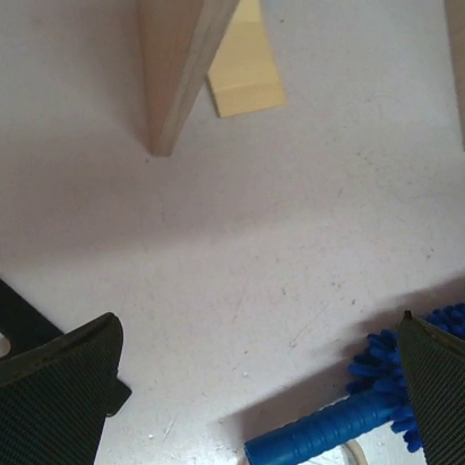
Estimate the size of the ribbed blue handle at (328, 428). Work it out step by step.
Real size ≈ 9.1 cm
Edges: (249, 463), (385, 404)
Size in the image = sqrt((385 - 249)^2 + (463 - 404)^2) = 148 px
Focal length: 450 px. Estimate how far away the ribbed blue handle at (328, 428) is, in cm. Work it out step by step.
Depth = focal length * real size / size in the image = 450 * 9.1 / 148 = 27.7 cm
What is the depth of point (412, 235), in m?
0.339
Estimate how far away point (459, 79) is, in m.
0.357
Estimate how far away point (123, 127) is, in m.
0.273
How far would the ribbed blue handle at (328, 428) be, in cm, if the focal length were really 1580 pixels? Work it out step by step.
Depth = focal length * real size / size in the image = 1580 * 9.1 / 148 = 97.1 cm
